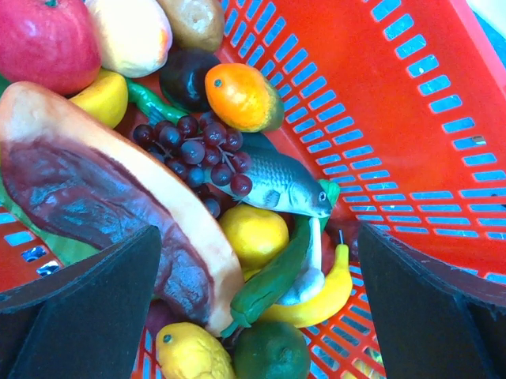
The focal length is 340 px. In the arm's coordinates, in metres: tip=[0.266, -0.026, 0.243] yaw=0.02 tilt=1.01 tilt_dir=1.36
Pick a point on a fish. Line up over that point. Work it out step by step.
Fish: pixel (278, 181)
Going straight down, the gripper lands at: (201, 227)
Gap right in the picture ~ 0.082 m
Gap up in the picture ~ 0.043 m
Picture right, in the arm's axes = (cos(yaw), sin(yaw)) = (cos(0.02), sin(0.02)) = (1.000, 0.020)
Picture up, in the arm's axes = (-sin(yaw), cos(yaw)) = (-0.020, 1.000)
Move = gap right * picture right + gap up * picture up = 0.082 * (1.000, 0.020) + 0.043 * (-0.020, 1.000) = (0.081, 0.045) m
Goal = tip + move = (0.266, -0.026) + (0.081, 0.045) = (0.347, 0.019) m
Distance to move = sqrt(0.081**2 + 0.045**2) = 0.093 m
Lined up before the move (within 0.02 m)? 0.093 >= 0.02, so no
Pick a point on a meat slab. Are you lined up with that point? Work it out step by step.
Meat slab: pixel (96, 189)
Going straight down, the gripper lands at: (201, 227)
Gap right in the picture ~ -0.076 m
Gap up in the picture ~ 0.028 m
Picture right, in the arm's axes = (cos(yaw), sin(yaw)) = (cos(0.02), sin(0.02)) = (1.000, 0.020)
Picture up, in the arm's axes = (-sin(yaw), cos(yaw)) = (-0.020, 1.000)
Move = gap right * picture right + gap up * picture up = -0.076 * (1.000, 0.020) + 0.028 * (-0.020, 1.000) = (-0.077, 0.026) m
Goal = tip + move = (0.266, -0.026) + (-0.077, 0.026) = (0.189, 0.000) m
Distance to move = sqrt((-0.077)**2 + 0.026**2) = 0.081 m
Lined up (within 0.02 m)? 0.081 >= 0.02, so no
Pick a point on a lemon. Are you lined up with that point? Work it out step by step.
Lemon: pixel (254, 233)
Going straight down, the gripper lands at: (201, 227)
Gap right in the picture ~ 0.056 m
Gap up in the picture ~ -0.007 m
Picture right, in the arm's axes = (cos(yaw), sin(yaw)) = (cos(0.02), sin(0.02)) = (1.000, 0.020)
Picture up, in the arm's axes = (-sin(yaw), cos(yaw)) = (-0.020, 1.000)
Move = gap right * picture right + gap up * picture up = 0.056 * (1.000, 0.020) + (-0.007) * (-0.020, 1.000) = (0.056, -0.006) m
Goal = tip + move = (0.266, -0.026) + (0.056, -0.006) = (0.322, -0.032) m
Distance to move = sqrt(0.056**2 + (-0.006)**2) = 0.056 m
Lined up (within 0.02 m)? 0.056 >= 0.02, so no
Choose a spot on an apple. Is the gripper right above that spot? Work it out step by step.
Apple: pixel (39, 35)
Going straight down, the gripper lands at: (201, 227)
Gap right in the picture ~ -0.112 m
Gap up in the picture ~ 0.127 m
Picture right, in the arm's axes = (cos(yaw), sin(yaw)) = (cos(0.02), sin(0.02)) = (1.000, 0.020)
Picture up, in the arm's axes = (-sin(yaw), cos(yaw)) = (-0.020, 1.000)
Move = gap right * picture right + gap up * picture up = -0.112 * (1.000, 0.020) + 0.127 * (-0.020, 1.000) = (-0.115, 0.125) m
Goal = tip + move = (0.266, -0.026) + (-0.115, 0.125) = (0.151, 0.099) m
Distance to move = sqrt((-0.115)**2 + 0.125**2) = 0.170 m
Lined up (within 0.02 m)? 0.170 >= 0.02, so no
